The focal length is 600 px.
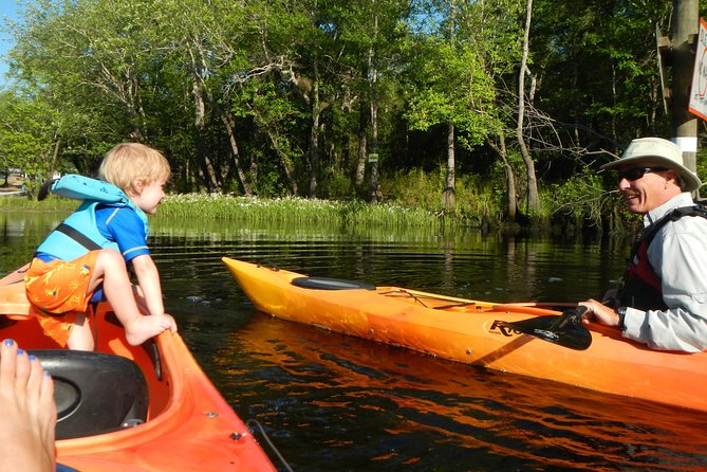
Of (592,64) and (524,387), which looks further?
(592,64)

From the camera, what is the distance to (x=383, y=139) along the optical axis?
2856 centimetres

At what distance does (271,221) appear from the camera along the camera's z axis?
19750 millimetres

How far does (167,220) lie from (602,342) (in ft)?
57.0

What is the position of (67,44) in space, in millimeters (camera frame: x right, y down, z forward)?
(-12861, -8566, 26859)

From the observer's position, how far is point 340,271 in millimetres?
8922

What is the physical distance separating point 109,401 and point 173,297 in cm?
485

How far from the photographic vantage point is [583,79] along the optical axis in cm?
2377

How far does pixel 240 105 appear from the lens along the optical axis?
27.5 metres

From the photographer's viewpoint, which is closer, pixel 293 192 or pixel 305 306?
pixel 305 306

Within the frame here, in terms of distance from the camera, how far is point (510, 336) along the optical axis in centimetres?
434

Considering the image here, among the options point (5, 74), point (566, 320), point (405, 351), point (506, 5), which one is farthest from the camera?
point (5, 74)

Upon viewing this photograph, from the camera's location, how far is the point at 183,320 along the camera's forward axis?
18.8ft

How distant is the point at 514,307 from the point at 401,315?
3.06 ft

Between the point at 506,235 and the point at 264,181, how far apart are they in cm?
1587

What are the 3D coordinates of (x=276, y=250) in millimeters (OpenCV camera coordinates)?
(-1463, 271, 11344)

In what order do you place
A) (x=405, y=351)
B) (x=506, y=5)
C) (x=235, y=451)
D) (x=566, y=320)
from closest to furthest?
(x=235, y=451)
(x=566, y=320)
(x=405, y=351)
(x=506, y=5)

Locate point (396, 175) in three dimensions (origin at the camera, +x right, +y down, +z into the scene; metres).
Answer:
(1.89, -2.65, 26.08)

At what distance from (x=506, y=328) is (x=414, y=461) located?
1.77 m

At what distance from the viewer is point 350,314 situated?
17.4 feet

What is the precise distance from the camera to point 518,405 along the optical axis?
371 cm

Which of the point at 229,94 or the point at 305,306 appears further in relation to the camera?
the point at 229,94

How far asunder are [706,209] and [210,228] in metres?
14.8
